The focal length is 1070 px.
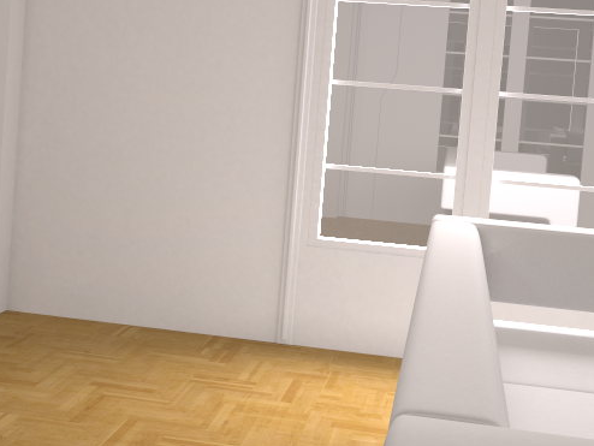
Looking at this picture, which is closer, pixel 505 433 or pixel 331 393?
pixel 505 433

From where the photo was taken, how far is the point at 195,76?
521cm

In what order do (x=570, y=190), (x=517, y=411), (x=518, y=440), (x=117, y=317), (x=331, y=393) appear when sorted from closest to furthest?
(x=518, y=440) → (x=517, y=411) → (x=331, y=393) → (x=570, y=190) → (x=117, y=317)

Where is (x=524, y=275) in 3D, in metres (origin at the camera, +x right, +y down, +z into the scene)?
(0.76, 0.17, 3.62)

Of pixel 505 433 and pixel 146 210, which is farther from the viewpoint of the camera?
pixel 146 210

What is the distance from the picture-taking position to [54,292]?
545 centimetres

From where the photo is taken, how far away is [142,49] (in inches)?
206

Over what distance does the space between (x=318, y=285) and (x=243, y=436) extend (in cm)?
147

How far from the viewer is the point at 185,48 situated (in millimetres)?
5206

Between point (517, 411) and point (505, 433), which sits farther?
point (517, 411)

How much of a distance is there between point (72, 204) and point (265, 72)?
3.93 feet

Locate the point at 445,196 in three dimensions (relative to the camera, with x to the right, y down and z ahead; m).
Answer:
(0.71, -0.13, 5.15)

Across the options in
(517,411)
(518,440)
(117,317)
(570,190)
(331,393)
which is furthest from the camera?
(117,317)

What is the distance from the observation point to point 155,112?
17.3 ft

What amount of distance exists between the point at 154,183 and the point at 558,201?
1953 mm

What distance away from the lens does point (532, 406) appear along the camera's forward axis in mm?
2674

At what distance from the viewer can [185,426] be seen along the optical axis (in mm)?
3942

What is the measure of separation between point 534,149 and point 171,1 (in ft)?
6.21

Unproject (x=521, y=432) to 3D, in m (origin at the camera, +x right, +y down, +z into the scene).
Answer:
(0.28, 0.26, 1.38)

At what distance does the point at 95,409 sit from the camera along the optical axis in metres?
4.04

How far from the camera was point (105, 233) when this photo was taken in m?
5.37

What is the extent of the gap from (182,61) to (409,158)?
3.97 feet

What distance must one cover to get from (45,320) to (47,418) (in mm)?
1532
